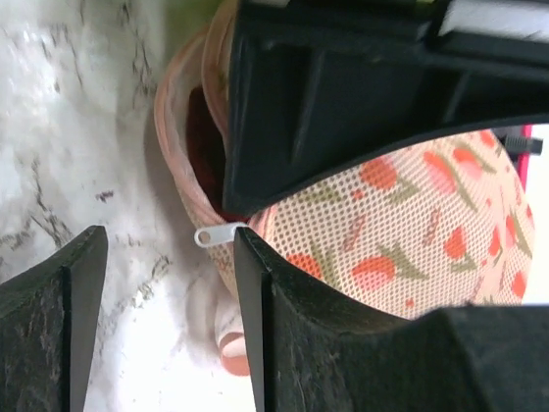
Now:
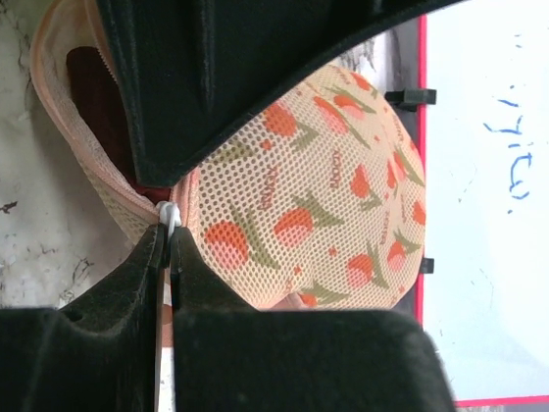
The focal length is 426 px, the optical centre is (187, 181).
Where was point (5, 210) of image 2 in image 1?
[102, 198]
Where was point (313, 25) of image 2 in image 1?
moved
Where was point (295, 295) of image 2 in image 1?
hidden
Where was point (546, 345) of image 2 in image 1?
out of view
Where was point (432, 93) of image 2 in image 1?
[538, 143]
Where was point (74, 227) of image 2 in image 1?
[160, 224]
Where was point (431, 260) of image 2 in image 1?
hidden
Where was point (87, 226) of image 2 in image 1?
[172, 225]
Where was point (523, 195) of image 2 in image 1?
out of view
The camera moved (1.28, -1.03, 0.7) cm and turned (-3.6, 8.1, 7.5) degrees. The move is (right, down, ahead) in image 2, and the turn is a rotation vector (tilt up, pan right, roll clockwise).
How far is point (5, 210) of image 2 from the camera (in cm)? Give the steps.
Same point in image 1: (102, 198)
Lens distortion: small
With the camera's turn undone = (102, 198) rotated by (3.6, -8.1, -7.5) degrees = (39, 187)
Parallax in x = 39 - 5 = 34 px
Pixels from centre = 39 - 187 = -148 px
Depth = (focal length * move right - pixels from centre * move ahead) / parallax = (426 * 1.28 - (-148) * 0.7) / 34 = (545.28 - (-103.6)) / 34 = 648.88 / 34 = 19.1 cm
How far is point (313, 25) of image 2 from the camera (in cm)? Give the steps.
Same point in image 1: it moved, so can't triangulate
Depth by eye ~ 10.4 cm
